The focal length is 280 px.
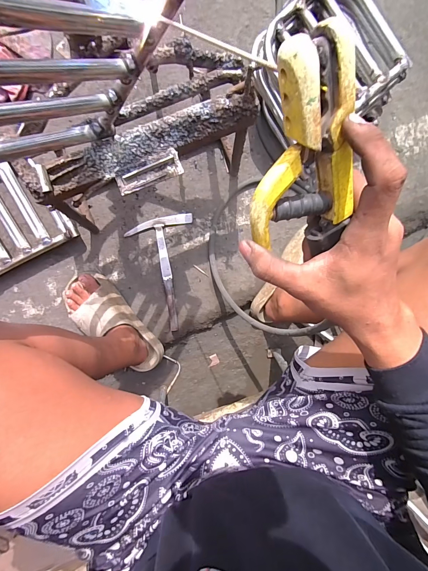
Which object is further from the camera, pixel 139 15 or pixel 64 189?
pixel 64 189

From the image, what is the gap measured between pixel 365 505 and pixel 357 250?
1.091ft

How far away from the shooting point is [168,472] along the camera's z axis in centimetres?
36.7

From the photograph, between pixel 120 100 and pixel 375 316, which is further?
pixel 120 100

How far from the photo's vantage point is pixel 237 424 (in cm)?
42.3

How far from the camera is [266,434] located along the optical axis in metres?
0.397

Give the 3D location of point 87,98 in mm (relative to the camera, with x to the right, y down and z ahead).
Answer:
(-155, -228, 344)

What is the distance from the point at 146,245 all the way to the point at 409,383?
23.95 inches

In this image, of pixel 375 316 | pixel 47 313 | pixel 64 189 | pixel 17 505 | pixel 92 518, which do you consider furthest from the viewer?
pixel 47 313

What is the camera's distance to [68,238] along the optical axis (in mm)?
654

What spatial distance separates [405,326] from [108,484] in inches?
13.42

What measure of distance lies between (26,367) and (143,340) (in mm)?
445

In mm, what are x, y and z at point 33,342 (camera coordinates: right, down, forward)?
(-208, 66, 323)

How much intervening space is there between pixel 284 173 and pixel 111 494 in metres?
0.365

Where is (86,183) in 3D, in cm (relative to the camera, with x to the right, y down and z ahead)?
(-20.7, -16.5, 45.5)

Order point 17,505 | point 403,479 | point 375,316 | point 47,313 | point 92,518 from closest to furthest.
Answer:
point 375,316 → point 17,505 → point 92,518 → point 403,479 → point 47,313

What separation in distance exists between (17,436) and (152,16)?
42.2cm

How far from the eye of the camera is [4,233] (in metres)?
0.677

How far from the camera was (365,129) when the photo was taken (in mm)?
172

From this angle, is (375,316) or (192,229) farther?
(192,229)

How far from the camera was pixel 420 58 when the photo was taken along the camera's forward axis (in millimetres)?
712

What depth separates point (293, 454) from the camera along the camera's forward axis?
1.233 feet

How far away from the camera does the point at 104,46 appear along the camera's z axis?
440mm
